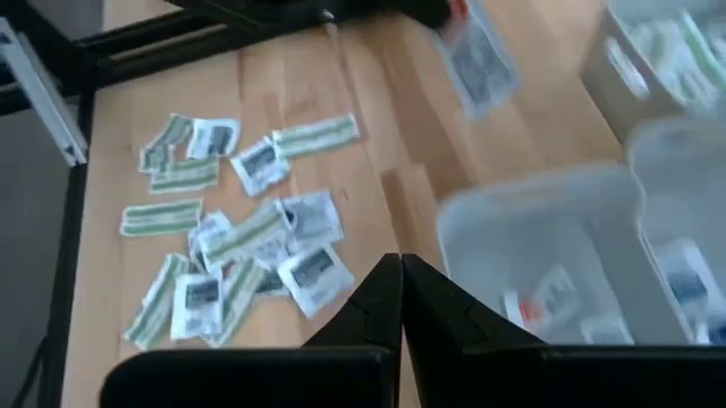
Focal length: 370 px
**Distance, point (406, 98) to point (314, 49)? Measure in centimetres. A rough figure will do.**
roughly 13 centimetres

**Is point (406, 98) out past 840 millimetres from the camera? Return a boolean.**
False

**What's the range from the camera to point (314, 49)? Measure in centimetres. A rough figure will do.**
Around 43 centimetres.

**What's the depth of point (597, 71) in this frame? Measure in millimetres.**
I'd estimate 339 millimetres.

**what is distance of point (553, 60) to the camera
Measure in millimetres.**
Maybe 384 millimetres.

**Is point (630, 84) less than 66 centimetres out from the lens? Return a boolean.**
True

